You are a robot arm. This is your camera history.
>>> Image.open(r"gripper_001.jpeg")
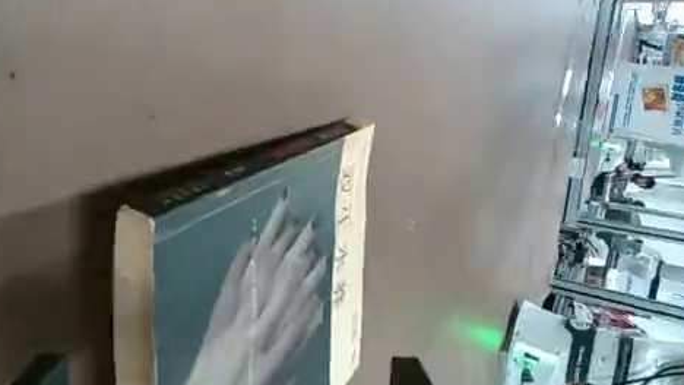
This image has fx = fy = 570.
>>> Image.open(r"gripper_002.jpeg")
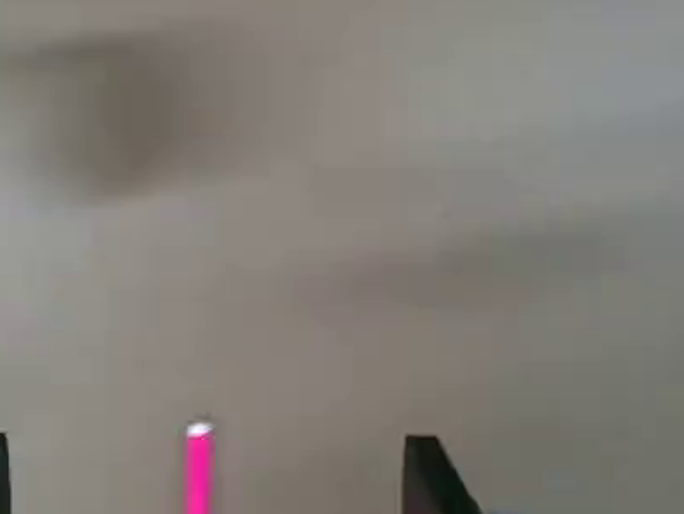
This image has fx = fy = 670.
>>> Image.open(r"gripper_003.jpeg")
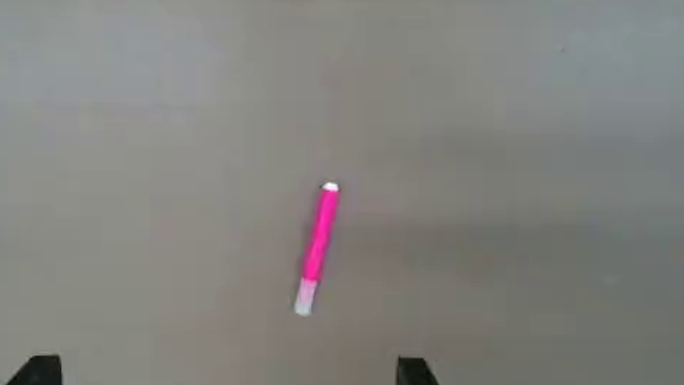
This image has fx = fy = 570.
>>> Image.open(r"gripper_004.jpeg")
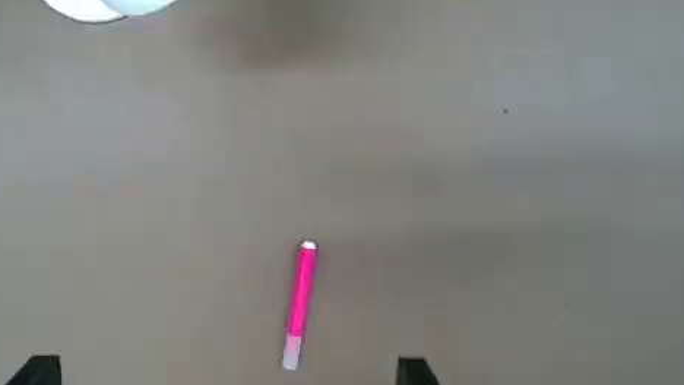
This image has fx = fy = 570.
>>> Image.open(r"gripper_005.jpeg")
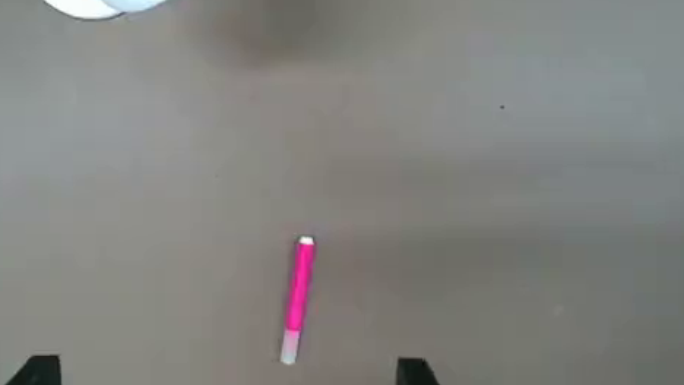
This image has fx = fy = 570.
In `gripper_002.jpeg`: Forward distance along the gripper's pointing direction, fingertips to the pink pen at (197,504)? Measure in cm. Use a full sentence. Along where the gripper points, the separation between its tips and the pink pen at (197,504) is 32.0 centimeters.
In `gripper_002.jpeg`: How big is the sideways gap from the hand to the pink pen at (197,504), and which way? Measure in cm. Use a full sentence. With respect to the gripper tips, the lateral displacement of the pink pen at (197,504) is 3.4 centimeters left.
